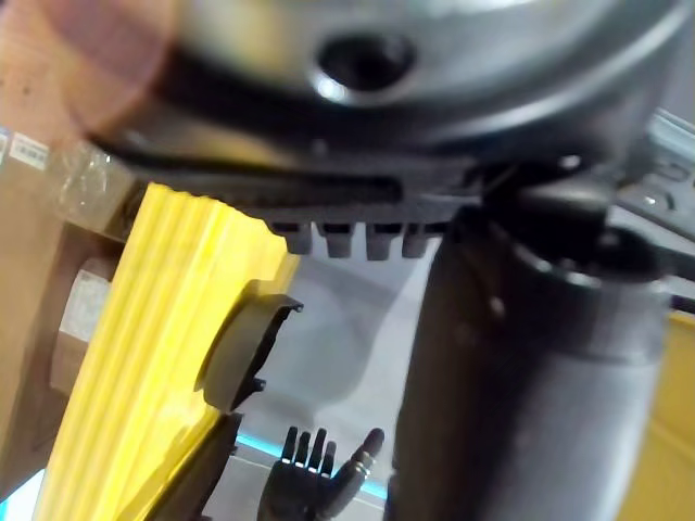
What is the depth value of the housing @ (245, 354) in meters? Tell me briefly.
Measured from the camera, the housing @ (245, 354) is 0.345 m away.
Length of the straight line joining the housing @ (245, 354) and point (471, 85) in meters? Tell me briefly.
The segment joining the housing @ (245, 354) and point (471, 85) has a length of 0.350 m.
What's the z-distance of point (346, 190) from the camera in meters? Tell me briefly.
Measured from the camera, point (346, 190) is 0.062 m away.
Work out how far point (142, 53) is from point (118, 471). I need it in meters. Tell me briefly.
Straight-line distance, point (142, 53) to point (118, 471): 0.316 m.
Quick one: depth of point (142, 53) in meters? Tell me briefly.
Point (142, 53) has a depth from the camera of 0.042 m.
